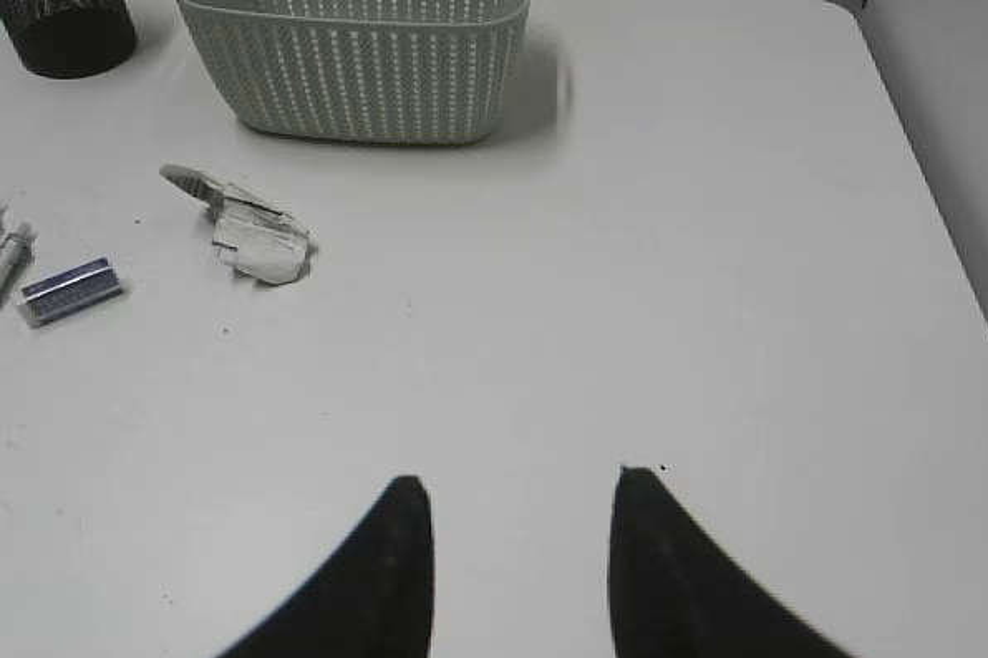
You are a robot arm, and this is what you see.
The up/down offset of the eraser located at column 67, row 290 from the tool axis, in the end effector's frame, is 6.2 centimeters down.
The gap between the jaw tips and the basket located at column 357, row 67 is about 39.9 centimeters.
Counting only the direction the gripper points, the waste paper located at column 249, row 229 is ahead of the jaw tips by 35.0 centimeters.
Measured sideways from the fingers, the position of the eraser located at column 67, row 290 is 22.5 centimeters left.
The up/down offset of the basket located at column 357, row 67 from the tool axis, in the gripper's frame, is 3.7 centimeters up.
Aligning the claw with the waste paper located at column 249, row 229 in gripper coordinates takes 14.7 centimeters left and 4.5 centimeters down.
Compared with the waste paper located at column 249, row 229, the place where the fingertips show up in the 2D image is lower.
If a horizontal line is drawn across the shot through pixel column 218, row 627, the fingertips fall above it.
